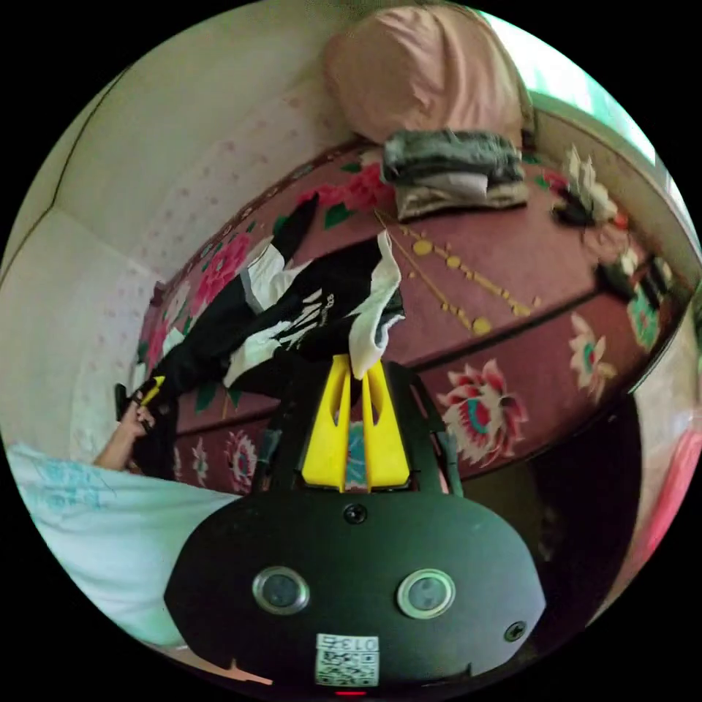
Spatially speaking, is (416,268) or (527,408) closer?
(527,408)

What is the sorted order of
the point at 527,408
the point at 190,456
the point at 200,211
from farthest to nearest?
the point at 200,211 → the point at 190,456 → the point at 527,408

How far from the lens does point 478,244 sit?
0.43 metres

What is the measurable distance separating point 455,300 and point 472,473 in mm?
358

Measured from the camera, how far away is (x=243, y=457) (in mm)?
513

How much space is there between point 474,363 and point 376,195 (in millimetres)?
749

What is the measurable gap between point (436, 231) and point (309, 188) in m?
0.95

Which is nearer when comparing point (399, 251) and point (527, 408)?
point (527, 408)

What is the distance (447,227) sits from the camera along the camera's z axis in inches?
19.03

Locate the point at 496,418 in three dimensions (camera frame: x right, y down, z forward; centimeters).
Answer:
(26.7, 11.3, 31.5)

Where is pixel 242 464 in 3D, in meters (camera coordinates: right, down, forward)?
(-0.324, 0.315, 0.507)

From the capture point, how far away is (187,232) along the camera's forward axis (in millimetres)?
1387

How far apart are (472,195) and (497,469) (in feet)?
2.14

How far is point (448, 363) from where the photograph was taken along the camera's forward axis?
382 mm

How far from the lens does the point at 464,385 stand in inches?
14.07

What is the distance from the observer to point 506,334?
347 mm

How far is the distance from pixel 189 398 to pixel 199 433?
17.8 centimetres

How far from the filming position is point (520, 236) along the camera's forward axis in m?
0.38

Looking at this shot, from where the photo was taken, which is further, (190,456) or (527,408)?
(190,456)

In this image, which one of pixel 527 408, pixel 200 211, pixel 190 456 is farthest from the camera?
pixel 200 211

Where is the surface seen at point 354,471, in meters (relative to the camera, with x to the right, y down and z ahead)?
(0.004, 0.236, 0.389)

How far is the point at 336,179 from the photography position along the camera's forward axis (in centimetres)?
88.3

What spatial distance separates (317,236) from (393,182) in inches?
14.74
